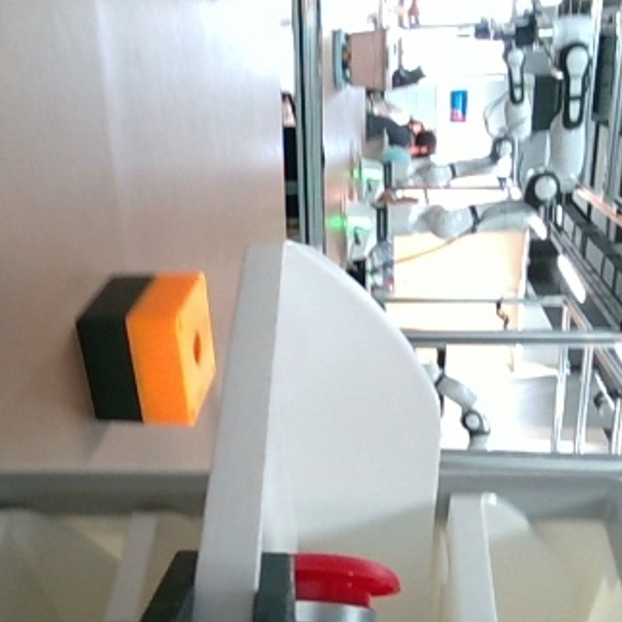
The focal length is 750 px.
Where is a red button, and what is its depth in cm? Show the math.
Location: (335, 580)
Edges: (344, 603), (349, 557)
Apparent size = √((349 - 344)² + (603 - 557)²) = 46 px
Physical size ≈ 1.2 cm
Depth = focal length × physical size / apparent size = 750 × 1.2 / 46 = 19.6 cm
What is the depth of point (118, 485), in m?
0.324
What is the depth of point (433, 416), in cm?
25.8
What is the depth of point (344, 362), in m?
0.242
